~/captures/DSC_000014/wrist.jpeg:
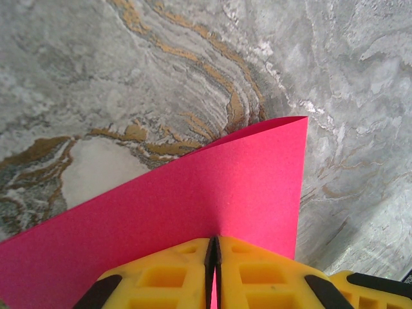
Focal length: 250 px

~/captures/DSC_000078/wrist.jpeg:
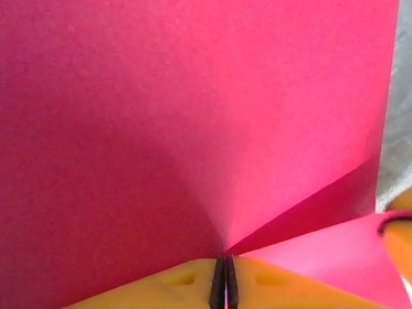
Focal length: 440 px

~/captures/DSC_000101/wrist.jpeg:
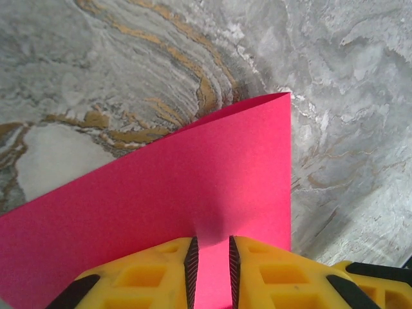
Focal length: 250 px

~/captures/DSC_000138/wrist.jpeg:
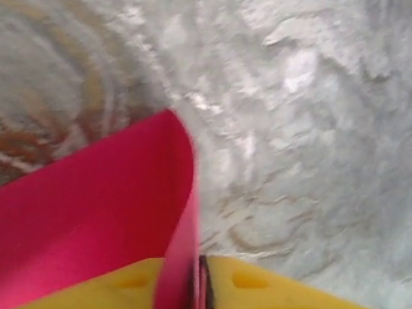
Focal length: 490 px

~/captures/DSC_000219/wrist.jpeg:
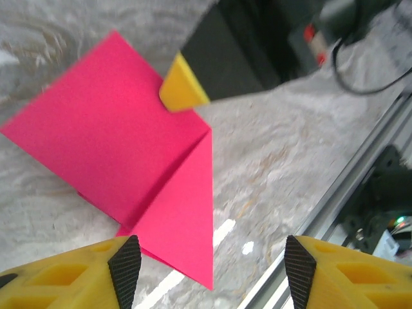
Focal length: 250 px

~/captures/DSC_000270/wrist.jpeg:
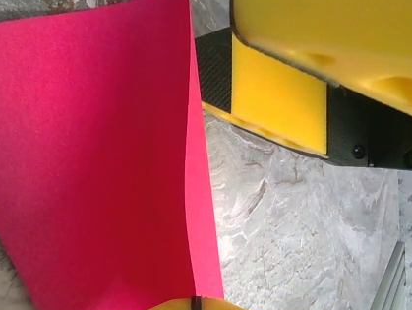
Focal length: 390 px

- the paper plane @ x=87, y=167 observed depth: 98mm
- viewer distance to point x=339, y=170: 319mm
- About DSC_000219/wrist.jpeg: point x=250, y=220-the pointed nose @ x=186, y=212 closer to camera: The pointed nose @ x=186, y=212
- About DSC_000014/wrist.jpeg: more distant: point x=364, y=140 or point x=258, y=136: Point x=364, y=140
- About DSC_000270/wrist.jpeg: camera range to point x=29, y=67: 88mm
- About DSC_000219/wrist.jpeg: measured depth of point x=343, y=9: 145mm
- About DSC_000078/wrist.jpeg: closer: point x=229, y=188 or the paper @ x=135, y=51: The paper @ x=135, y=51
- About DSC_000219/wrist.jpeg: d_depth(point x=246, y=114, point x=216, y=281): 60mm
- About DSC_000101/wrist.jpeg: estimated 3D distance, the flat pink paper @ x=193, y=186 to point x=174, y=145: 16mm
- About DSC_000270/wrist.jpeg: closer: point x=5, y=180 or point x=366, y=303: Point x=5, y=180
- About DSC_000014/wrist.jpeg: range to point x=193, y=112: 69mm
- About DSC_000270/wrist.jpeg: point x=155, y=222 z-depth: 101mm
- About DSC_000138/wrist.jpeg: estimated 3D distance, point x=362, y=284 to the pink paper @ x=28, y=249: 229mm
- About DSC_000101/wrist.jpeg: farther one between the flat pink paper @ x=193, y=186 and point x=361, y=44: Point x=361, y=44
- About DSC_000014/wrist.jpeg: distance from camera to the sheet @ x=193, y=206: 79mm
